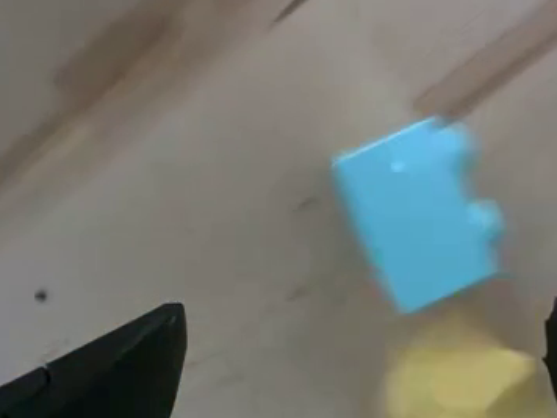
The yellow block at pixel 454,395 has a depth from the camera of 12.7 centimetres.
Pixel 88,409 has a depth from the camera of 7.0 centimetres.
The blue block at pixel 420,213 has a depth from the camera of 9.2 centimetres.
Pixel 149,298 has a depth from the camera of 12.9 centimetres.
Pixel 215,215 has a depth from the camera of 12.6 centimetres.
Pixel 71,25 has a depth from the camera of 12.3 centimetres.
